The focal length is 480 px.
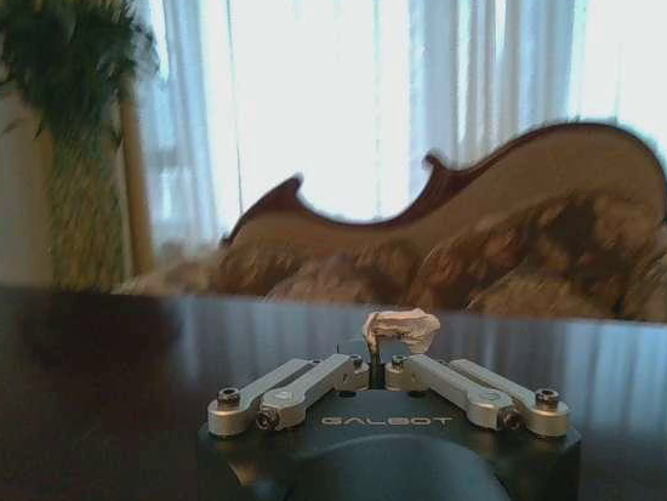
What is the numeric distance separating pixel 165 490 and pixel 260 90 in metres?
2.461

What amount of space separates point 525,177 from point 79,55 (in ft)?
5.857

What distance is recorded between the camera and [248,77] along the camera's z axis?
253.0 cm

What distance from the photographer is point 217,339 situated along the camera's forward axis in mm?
539

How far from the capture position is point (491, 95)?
223.8 centimetres

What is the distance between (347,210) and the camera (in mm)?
2502

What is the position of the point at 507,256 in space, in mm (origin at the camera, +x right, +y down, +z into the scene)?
(554, 19, 1495)

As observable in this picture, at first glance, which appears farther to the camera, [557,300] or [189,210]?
[189,210]

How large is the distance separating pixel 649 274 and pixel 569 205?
0.966ft

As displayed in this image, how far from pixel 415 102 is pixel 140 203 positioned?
5.446 feet

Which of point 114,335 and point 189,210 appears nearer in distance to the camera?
point 114,335

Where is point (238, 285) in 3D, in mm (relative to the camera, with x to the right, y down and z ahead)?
(-345, 127, 1744)

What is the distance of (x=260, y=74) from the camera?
98.74 inches

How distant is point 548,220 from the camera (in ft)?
4.766

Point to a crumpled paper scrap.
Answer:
(400, 328)

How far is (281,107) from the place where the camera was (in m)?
2.516

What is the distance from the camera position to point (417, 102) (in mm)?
2328

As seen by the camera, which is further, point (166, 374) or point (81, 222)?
point (81, 222)
